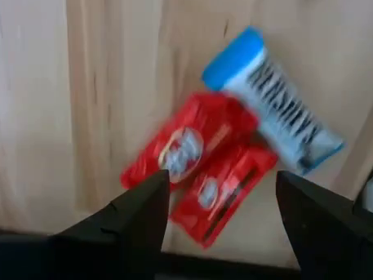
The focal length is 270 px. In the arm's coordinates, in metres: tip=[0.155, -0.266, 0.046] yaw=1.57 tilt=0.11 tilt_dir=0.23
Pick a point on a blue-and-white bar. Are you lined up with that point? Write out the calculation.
Blue-and-white bar: at (279, 108)
Where the gripper would land: (218, 146)
Offset right in the picture: about 0.032 m
Offset up in the picture: about 0.018 m
Picture right, in the arm's axes = (cos(yaw), sin(yaw)) = (cos(1.57), sin(1.57)) = (0.001, 1.000)
Picture up, in the arm's axes = (-sin(yaw), cos(yaw)) = (-1.000, 0.001)
Move = offset right * picture right + offset up * picture up = 0.032 * (0.001, 1.000) + 0.018 * (-1.000, 0.001) = (-0.018, 0.032) m
New position = tip + move = (0.155, -0.266) + (-0.018, 0.032) = (0.137, -0.234) m
Distance to move = sqrt((-0.018)^2 + 0.032^2) = 0.037 m
Lined up (within 0.02 m)? 0.037 >= 0.02, so no
